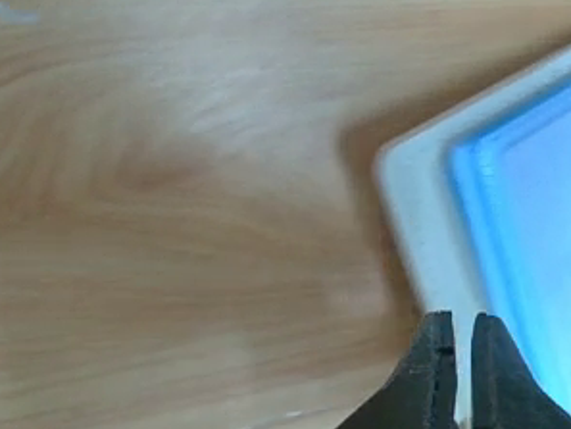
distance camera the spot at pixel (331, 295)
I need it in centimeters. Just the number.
17
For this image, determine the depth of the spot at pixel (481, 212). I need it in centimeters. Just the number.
17
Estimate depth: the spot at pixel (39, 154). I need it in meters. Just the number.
0.14
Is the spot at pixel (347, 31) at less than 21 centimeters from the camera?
Yep
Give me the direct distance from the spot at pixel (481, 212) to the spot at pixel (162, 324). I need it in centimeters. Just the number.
7
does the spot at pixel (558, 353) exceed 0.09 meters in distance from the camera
Yep
